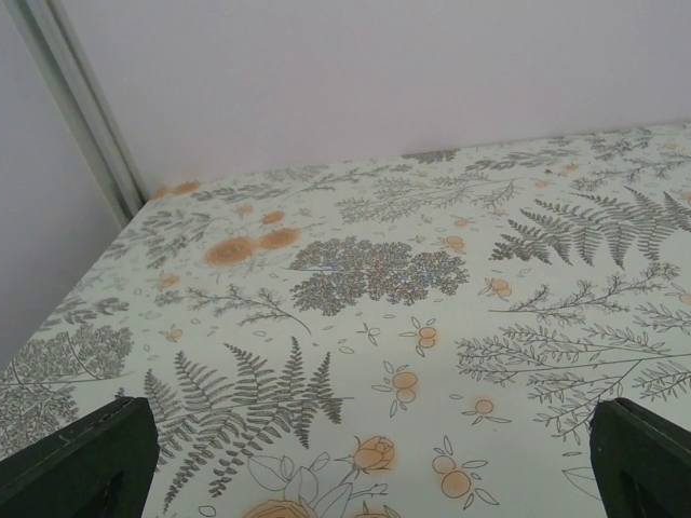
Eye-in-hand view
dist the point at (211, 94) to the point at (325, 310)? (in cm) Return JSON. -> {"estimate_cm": 27.8}
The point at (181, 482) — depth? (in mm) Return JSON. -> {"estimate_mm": 219}
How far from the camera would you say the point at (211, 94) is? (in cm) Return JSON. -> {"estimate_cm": 46.3}
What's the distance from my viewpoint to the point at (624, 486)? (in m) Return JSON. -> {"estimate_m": 0.081}
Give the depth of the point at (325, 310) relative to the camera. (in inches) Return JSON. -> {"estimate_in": 11.9}
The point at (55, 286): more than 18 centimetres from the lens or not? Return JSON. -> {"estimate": true}
